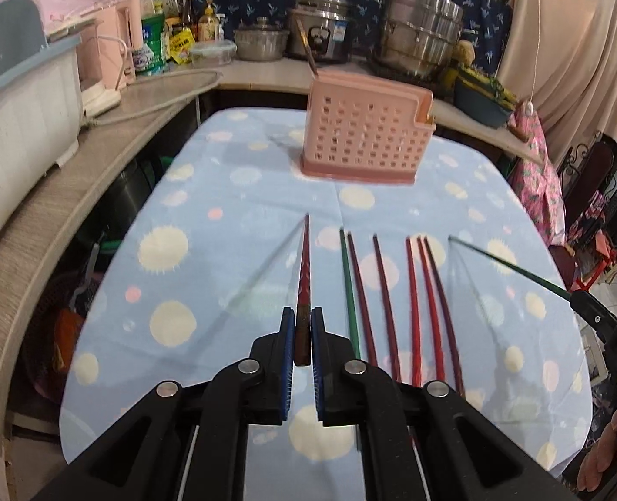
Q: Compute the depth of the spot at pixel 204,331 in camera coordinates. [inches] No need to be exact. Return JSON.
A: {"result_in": 9}
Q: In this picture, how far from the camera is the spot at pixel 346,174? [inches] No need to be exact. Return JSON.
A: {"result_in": 15}
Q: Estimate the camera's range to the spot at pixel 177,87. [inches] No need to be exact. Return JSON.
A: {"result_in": 17}
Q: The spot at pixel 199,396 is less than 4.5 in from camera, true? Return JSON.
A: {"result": true}
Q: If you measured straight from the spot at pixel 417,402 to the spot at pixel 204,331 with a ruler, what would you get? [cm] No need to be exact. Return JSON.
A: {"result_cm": 20}
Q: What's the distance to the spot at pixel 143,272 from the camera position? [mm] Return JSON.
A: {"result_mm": 247}
